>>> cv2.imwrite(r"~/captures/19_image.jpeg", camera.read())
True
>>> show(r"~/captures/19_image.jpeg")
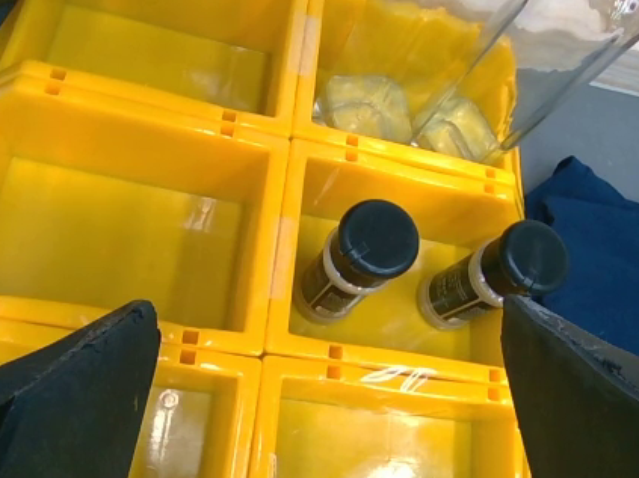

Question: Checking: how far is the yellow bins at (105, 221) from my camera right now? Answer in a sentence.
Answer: The camera sees the yellow bins at (105, 221) at a depth of 35.5 cm.

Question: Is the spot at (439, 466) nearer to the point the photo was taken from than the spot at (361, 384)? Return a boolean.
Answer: false

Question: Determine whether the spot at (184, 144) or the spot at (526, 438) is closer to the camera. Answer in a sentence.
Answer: In the depth comparison of the spot at (184, 144) and the spot at (526, 438), the closer one is the spot at (526, 438).

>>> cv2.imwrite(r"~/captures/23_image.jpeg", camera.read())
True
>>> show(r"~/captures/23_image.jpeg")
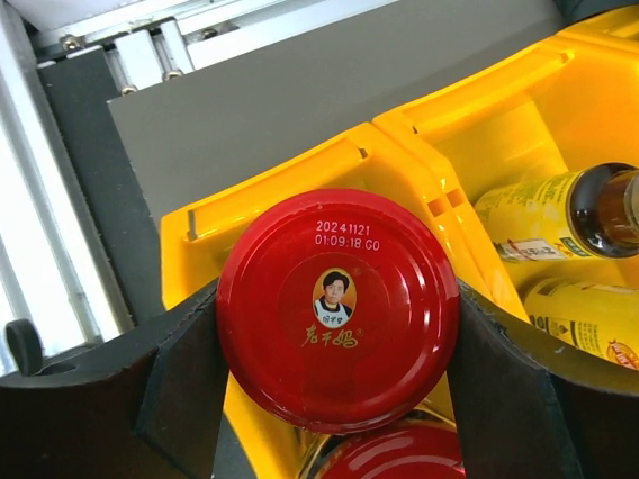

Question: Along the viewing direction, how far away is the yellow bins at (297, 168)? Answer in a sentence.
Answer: The yellow bins at (297, 168) lie at roughly 22.0 cm from the camera.

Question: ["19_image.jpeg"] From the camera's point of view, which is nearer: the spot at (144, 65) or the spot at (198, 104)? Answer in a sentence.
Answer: Of the spot at (144, 65) and the spot at (198, 104), the lower depth value goes to the spot at (198, 104).

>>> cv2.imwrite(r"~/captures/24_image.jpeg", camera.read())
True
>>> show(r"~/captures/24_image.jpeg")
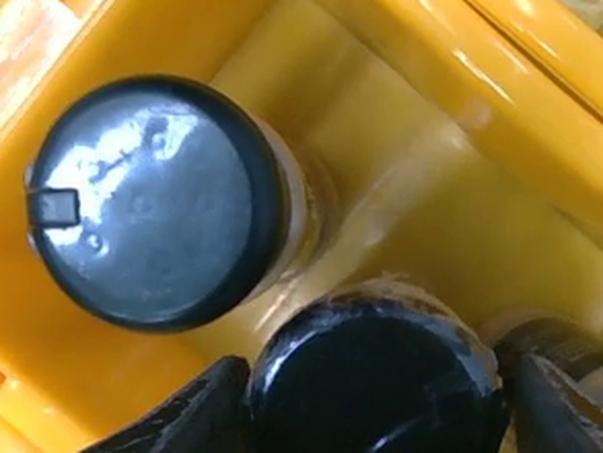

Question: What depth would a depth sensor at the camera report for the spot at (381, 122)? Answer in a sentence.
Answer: The distance from the camera to the spot at (381, 122) is 22.7 cm.

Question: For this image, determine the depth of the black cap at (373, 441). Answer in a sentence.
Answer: Seen from the camera, the black cap at (373, 441) lies at a depth of 12.2 cm.

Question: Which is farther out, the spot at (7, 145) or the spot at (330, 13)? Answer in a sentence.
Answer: Comparing the spot at (330, 13) and the spot at (7, 145), the more distant object is the spot at (330, 13).

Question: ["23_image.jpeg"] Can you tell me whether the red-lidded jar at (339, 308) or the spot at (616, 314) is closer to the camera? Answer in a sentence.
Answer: Of the spot at (616, 314) and the red-lidded jar at (339, 308), the one nearer the lens is the red-lidded jar at (339, 308).

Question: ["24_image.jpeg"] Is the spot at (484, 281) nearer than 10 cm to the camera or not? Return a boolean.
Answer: false

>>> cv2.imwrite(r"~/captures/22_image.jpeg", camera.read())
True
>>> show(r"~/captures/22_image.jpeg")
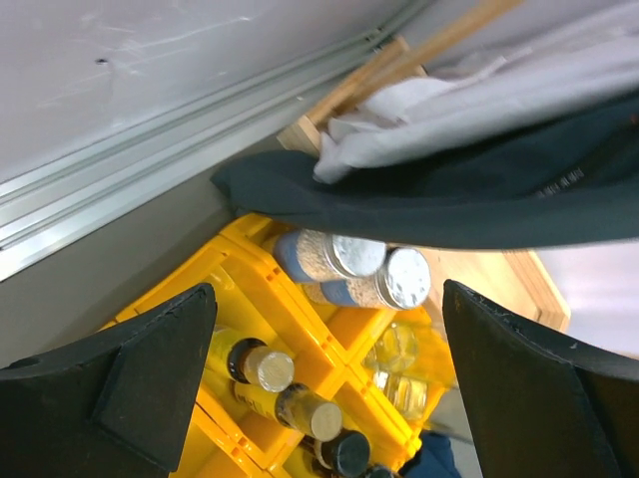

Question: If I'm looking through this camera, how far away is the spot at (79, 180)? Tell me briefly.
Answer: The scene depth at the spot at (79, 180) is 38.1 cm.

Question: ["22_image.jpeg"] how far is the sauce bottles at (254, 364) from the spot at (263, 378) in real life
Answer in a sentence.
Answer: The estimated distance from the sauce bottles at (254, 364) to the spot at (263, 378) is 1.2 cm.

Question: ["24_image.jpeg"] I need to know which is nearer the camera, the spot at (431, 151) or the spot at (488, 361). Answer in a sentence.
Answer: Of the spot at (488, 361) and the spot at (431, 151), the one nearer the lens is the spot at (488, 361).

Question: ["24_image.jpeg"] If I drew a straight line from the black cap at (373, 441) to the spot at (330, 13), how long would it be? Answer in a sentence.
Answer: In the real scene, the black cap at (373, 441) and the spot at (330, 13) are separated by 13.8 cm, point to point.

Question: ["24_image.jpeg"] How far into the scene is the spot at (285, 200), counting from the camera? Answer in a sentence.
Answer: Along the camera's viewing axis, the spot at (285, 200) is 12.9 cm out.

